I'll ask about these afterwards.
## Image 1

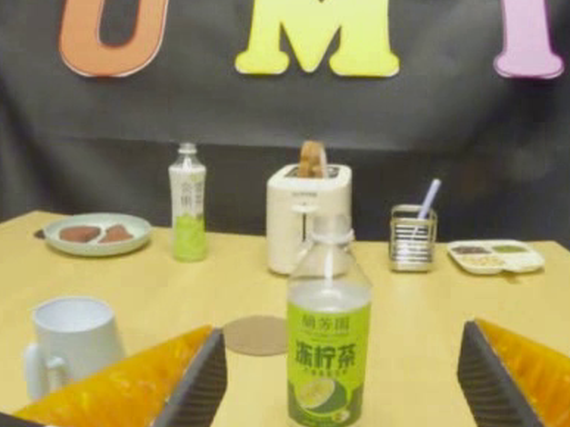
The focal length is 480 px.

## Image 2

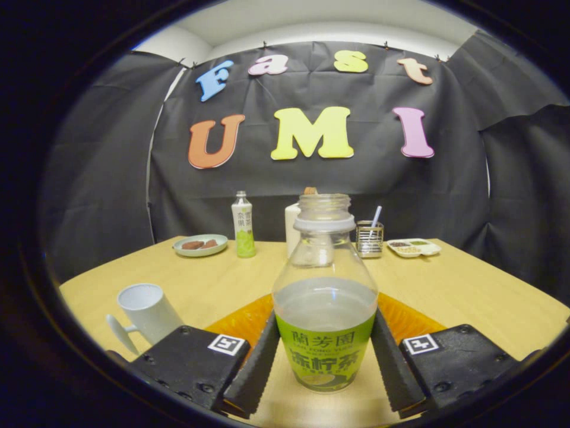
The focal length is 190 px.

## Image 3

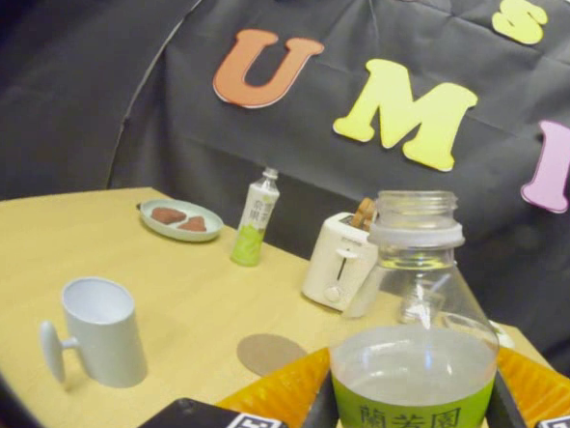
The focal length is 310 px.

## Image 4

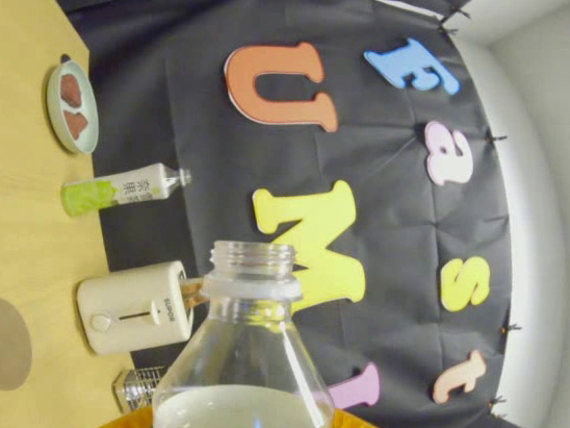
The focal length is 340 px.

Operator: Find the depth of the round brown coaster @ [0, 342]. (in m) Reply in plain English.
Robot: Measured from the camera, the round brown coaster @ [0, 342] is 0.228 m away.
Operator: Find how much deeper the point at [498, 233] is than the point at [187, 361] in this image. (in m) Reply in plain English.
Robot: How much farther the point at [498, 233] is than the point at [187, 361] from the camera: 0.937 m.
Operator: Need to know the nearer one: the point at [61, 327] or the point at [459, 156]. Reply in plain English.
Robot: In the comparison between the point at [61, 327] and the point at [459, 156], the closer to the camera is the point at [61, 327].
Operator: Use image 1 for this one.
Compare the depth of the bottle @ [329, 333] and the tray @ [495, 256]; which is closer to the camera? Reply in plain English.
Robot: From the camera's viewpoint, the closer of the bottle @ [329, 333] and the tray @ [495, 256] is the bottle.
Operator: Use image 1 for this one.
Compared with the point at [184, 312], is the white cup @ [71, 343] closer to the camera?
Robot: Yes.
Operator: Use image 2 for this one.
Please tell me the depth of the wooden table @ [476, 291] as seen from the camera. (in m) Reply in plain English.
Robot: The depth of the wooden table @ [476, 291] is 0.188 m.
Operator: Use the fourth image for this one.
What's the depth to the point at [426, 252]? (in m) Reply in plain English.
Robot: Seen from the camera, the point at [426, 252] lies at a depth of 0.924 m.
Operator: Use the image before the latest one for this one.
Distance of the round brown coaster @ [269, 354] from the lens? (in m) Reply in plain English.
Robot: The depth at the round brown coaster @ [269, 354] is 0.379 m.
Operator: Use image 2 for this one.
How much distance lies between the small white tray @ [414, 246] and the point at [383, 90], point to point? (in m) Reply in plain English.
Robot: distance from the small white tray @ [414, 246] to the point at [383, 90] is roughly 0.848 m
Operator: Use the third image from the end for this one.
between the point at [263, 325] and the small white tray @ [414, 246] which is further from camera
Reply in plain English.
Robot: For the point at [263, 325] versus the small white tray @ [414, 246], the deeper object is the small white tray @ [414, 246].
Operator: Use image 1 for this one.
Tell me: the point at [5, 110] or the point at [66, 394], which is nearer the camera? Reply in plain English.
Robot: Of the point at [5, 110] and the point at [66, 394], the lower depth value goes to the point at [66, 394].
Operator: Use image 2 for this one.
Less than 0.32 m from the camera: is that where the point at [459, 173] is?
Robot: No.
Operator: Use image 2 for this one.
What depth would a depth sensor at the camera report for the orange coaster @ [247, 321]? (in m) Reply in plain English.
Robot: From where the picture was taken, the orange coaster @ [247, 321] is about 0.099 m away.
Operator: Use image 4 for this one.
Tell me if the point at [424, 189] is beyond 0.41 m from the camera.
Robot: Yes.
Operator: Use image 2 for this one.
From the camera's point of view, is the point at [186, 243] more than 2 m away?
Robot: No.
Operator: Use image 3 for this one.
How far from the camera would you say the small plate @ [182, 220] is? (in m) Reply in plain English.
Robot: The z-distance from the camera to the small plate @ [182, 220] is 0.760 m.
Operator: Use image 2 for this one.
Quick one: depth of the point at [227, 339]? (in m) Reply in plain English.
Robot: Measured from the camera, the point at [227, 339] is 0.070 m away.
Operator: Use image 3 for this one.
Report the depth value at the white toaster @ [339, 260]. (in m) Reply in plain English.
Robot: The photo places the white toaster @ [339, 260] at a depth of 0.524 m.
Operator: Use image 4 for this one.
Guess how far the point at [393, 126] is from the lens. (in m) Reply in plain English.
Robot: The photo places the point at [393, 126] at a depth of 0.930 m.
